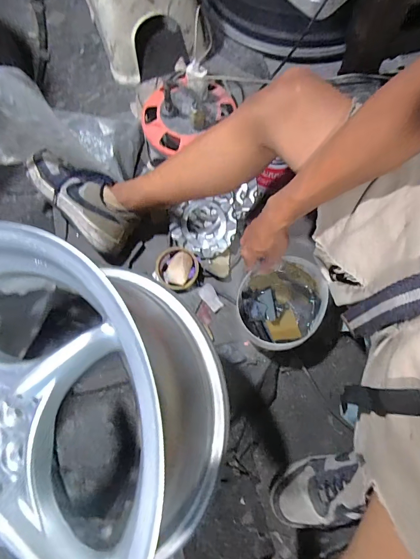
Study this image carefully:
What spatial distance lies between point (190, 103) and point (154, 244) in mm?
298

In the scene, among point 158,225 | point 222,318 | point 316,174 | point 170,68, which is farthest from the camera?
point 170,68

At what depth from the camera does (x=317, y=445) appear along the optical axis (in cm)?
58.2

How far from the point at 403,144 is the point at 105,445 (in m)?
0.648

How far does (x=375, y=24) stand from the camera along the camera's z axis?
50.9 cm

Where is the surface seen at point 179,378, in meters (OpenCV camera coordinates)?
(-0.034, 0.113, 0.379)

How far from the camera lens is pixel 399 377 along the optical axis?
1.022ft

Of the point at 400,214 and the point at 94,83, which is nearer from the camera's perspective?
the point at 400,214

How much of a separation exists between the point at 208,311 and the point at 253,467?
29.1 centimetres

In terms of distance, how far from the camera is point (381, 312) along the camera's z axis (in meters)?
0.358

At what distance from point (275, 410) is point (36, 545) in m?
0.424

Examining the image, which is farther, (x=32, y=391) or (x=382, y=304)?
(x=382, y=304)

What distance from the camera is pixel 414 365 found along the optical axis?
30.2 cm

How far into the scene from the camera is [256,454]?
583 millimetres

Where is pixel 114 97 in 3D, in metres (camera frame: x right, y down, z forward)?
(-0.229, -0.439, 0.810)

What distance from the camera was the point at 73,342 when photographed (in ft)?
0.958

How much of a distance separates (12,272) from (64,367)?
0.464 ft

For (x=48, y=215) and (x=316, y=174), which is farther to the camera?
(x=48, y=215)

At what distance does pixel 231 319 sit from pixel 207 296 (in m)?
0.067

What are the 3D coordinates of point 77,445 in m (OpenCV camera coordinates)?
(-0.237, 0.300, 0.608)

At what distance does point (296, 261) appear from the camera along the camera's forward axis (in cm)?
58.4

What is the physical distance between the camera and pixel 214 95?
27.51 inches

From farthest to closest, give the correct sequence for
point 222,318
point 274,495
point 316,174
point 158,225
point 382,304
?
point 158,225
point 222,318
point 274,495
point 316,174
point 382,304
